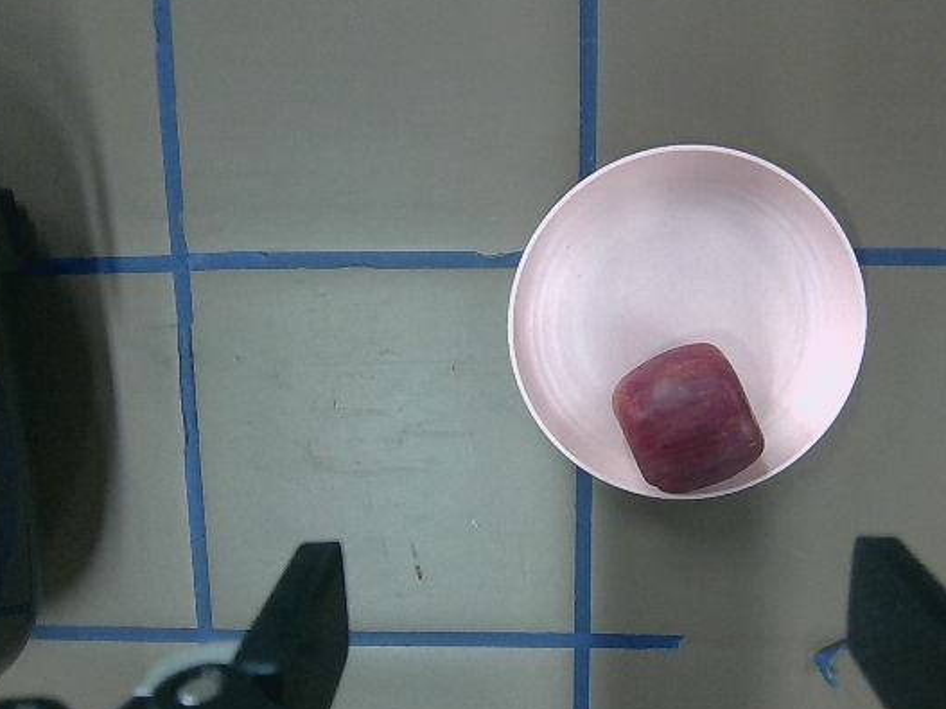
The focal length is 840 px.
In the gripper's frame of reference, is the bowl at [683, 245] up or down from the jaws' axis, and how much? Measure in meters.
0.035 metres up
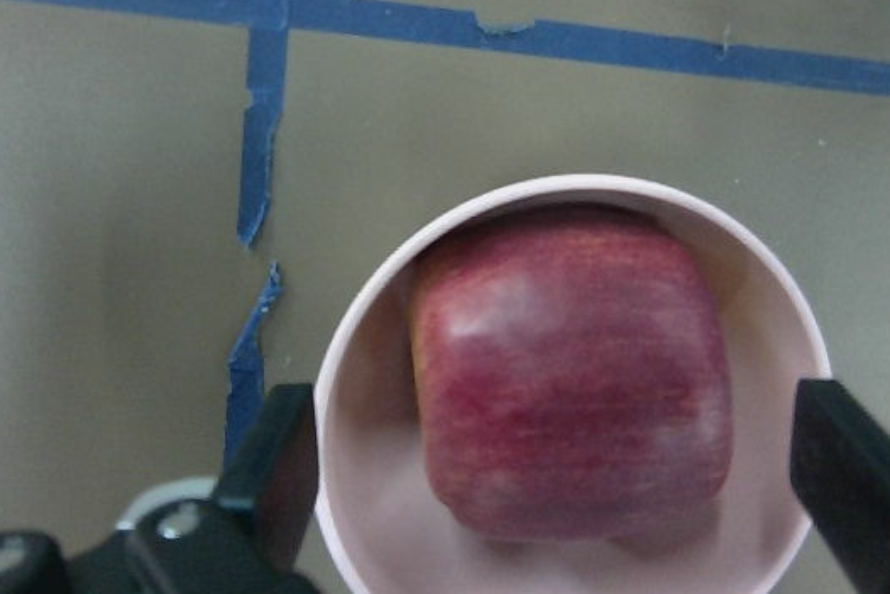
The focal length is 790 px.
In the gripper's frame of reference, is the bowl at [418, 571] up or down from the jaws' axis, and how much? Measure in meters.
0.056 metres down
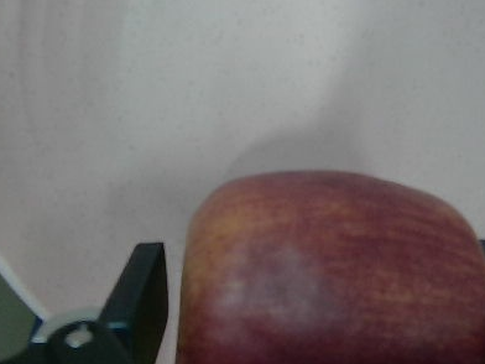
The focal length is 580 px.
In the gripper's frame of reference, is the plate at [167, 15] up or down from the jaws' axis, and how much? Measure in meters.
0.068 metres up
